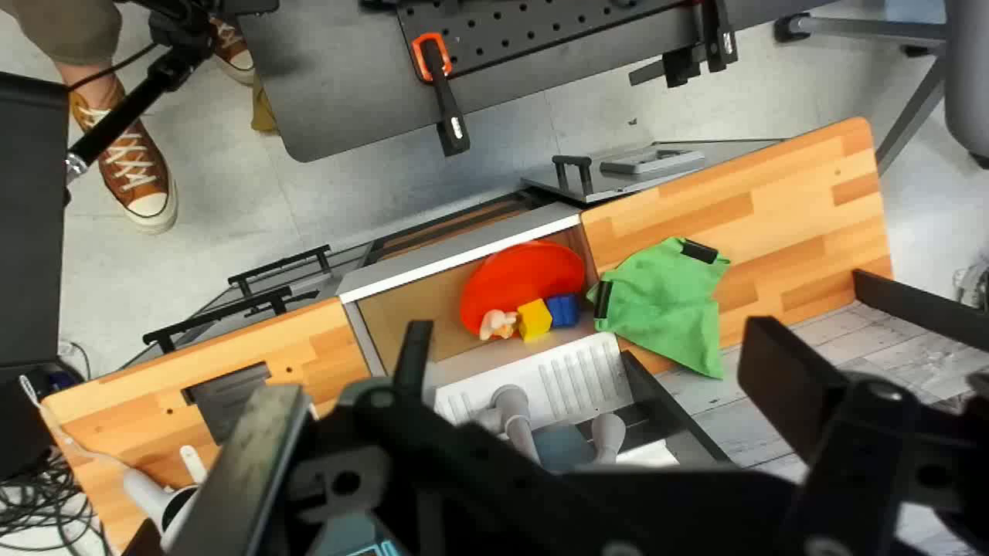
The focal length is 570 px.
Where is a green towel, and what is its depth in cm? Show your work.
Position in the image: (661, 315)
Opposite edges: (608, 271), (718, 317)
Size in the image = √((718 - 608)² + (317 - 271)²) = 119 px
Physical size ≈ 15.9 cm
Depth = focal length · physical size / size in the image = 570 · 15.9 / 119 = 76.2 cm
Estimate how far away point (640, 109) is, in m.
1.340
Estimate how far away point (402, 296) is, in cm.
80.8
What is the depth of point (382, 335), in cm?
81.8
